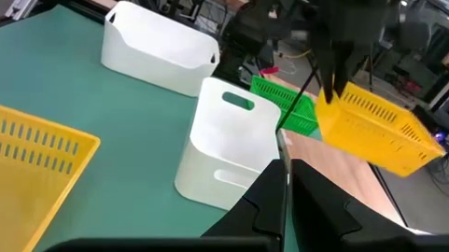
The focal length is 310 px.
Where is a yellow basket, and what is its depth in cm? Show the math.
Position in the image: (370, 127)
Edge pixels: (317, 102), (433, 158)
Apparent size = √((433 - 317)² + (158 - 102)²) = 129 px
Actual size ≈ 16.2 cm
Depth = focal length · actual size / apparent size = 310 · 16.2 / 129 = 38.9 cm
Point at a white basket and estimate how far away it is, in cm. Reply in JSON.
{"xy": [166, 61], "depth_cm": 50.4}
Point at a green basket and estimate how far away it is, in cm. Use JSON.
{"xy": [301, 122], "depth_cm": 58.0}
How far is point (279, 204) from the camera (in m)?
0.072
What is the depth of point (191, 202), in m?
0.364
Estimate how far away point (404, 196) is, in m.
2.447
